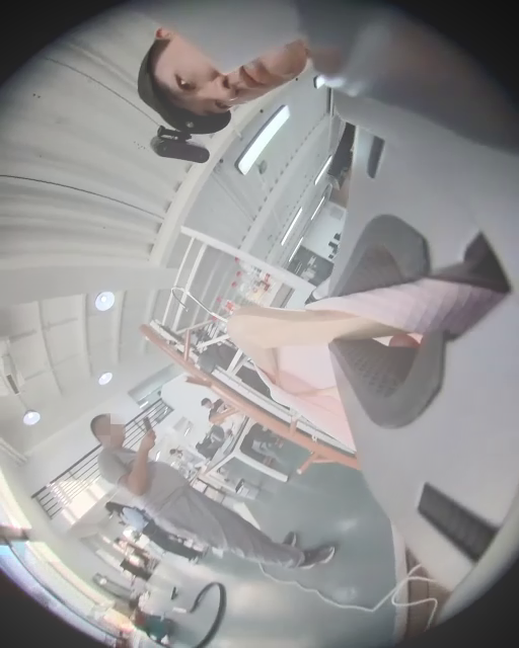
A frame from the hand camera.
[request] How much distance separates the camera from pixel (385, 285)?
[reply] 8.6 centimeters
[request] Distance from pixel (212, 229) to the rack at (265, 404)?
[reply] 225.9 centimeters
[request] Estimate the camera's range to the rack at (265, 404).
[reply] 72.1 centimeters
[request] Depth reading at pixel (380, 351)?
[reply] 9.0 centimeters
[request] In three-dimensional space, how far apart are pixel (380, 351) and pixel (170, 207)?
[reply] 189.2 centimeters
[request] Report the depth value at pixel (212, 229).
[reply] 195.1 centimeters
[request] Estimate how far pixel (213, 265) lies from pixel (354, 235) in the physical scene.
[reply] 88.3 centimeters
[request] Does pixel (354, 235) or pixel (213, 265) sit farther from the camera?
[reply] Pixel (213, 265)
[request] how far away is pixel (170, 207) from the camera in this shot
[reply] 119.9 centimeters
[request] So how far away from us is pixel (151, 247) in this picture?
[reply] 133.9 centimeters
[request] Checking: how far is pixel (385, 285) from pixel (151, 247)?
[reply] 191.2 centimeters
